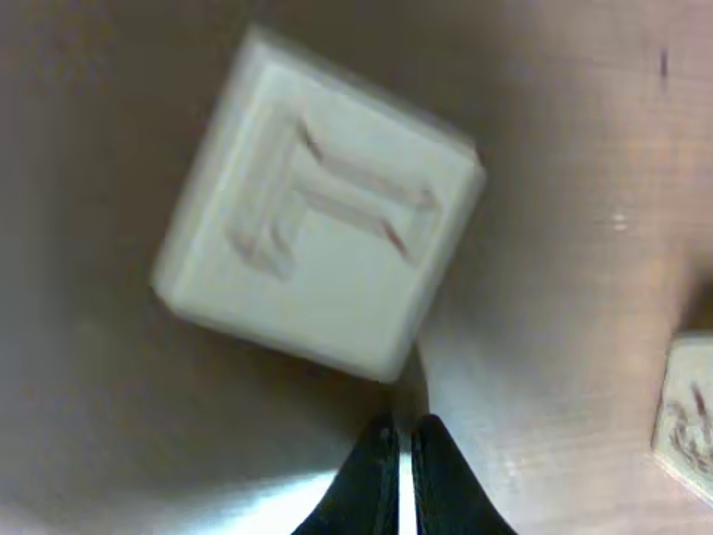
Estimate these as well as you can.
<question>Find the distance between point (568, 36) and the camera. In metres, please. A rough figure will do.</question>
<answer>0.09 m.</answer>
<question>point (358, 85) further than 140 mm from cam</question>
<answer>Nope.</answer>
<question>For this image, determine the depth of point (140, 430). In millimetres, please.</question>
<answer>88 mm.</answer>
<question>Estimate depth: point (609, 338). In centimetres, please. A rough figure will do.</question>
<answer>10 cm.</answer>
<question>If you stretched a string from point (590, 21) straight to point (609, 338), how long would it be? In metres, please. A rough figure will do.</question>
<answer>0.07 m.</answer>
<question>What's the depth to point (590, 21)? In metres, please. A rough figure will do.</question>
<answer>0.09 m.</answer>
